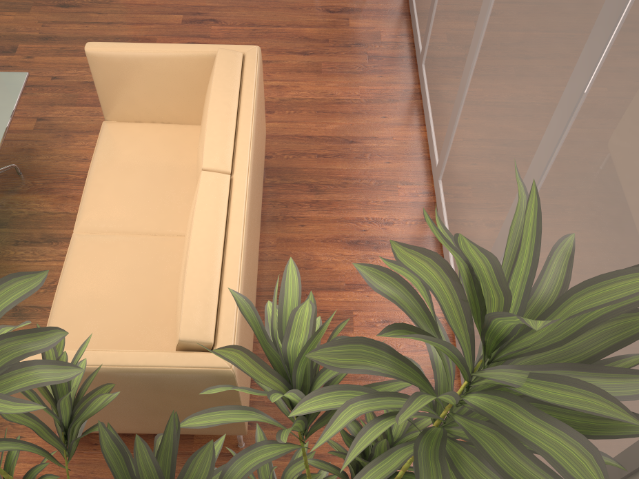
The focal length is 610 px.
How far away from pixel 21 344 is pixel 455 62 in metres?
2.66

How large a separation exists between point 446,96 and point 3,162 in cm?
261

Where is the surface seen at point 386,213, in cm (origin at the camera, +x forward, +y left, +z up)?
(351, -38, 14)

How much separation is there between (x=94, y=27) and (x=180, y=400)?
10.8ft

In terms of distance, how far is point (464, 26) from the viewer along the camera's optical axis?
3.10 metres

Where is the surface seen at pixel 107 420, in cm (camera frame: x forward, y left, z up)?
(236, 85, -72)

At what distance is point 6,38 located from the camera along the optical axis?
14.3ft

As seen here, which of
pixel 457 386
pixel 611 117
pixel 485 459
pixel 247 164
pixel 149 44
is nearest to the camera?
pixel 485 459

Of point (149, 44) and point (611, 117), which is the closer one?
point (611, 117)

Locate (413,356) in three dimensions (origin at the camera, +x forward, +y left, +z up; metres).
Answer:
(2.96, -0.46, -0.57)

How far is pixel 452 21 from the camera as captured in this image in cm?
336

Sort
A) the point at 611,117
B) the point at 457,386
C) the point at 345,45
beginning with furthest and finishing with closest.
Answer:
the point at 345,45
the point at 457,386
the point at 611,117

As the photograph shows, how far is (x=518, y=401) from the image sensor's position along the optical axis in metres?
0.97

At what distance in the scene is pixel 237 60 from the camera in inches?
117

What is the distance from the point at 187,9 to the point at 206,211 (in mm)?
2805

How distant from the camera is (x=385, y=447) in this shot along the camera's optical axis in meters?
1.54

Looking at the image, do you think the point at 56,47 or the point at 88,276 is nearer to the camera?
the point at 88,276

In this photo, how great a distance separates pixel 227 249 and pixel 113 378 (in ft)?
2.08

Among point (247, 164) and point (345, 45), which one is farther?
point (345, 45)

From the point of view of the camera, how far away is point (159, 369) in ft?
6.63

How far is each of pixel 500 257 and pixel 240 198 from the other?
105 centimetres

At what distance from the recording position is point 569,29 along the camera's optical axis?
6.16 ft

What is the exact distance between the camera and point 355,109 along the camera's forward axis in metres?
4.04
